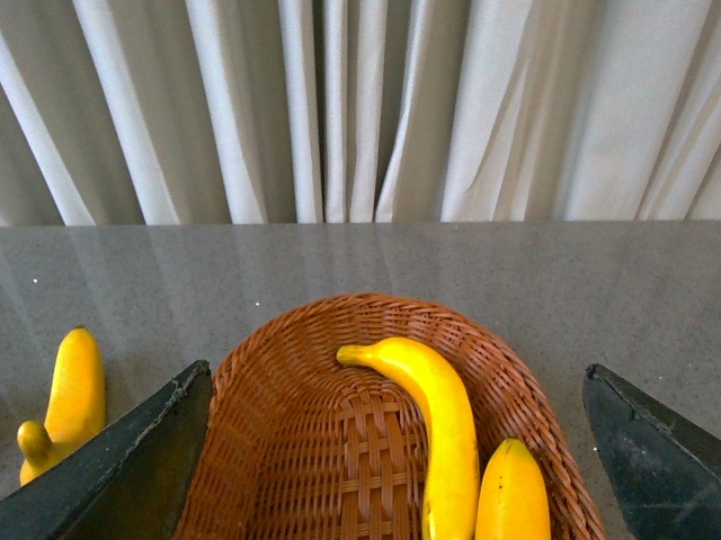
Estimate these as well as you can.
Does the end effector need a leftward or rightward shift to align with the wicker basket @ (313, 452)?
It's left for the wicker basket @ (313, 452).
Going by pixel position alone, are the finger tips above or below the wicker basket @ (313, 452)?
The finger tips appear above the wicker basket @ (313, 452) in the picture.
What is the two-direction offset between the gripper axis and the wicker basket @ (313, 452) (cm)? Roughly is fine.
It's 4 cm to the left and 20 cm down.
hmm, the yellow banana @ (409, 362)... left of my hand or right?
Right, that's it.
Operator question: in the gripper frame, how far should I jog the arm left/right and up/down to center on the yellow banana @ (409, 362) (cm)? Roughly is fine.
The in-plane displacement from the gripper axis to the yellow banana @ (409, 362) amounts to 3 cm to the right and 16 cm down.
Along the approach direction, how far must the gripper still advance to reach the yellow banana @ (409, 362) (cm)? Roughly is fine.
Something like 19 cm.
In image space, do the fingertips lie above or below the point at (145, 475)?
The fingertips appear above the point at (145, 475) in the photo.
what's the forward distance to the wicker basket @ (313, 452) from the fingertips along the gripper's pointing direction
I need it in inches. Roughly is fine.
Close to 5 in.
